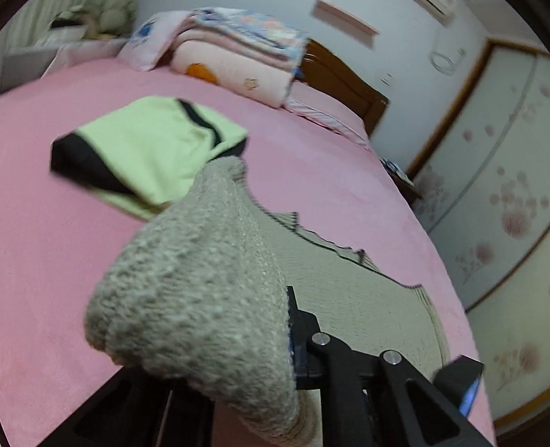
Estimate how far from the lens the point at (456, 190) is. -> 133.6 cm
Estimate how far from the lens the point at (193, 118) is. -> 40.9 cm
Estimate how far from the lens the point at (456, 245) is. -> 118.5 cm
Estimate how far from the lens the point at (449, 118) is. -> 149.4 cm
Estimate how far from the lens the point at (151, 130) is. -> 33.8 cm
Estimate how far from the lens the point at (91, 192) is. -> 25.3 cm
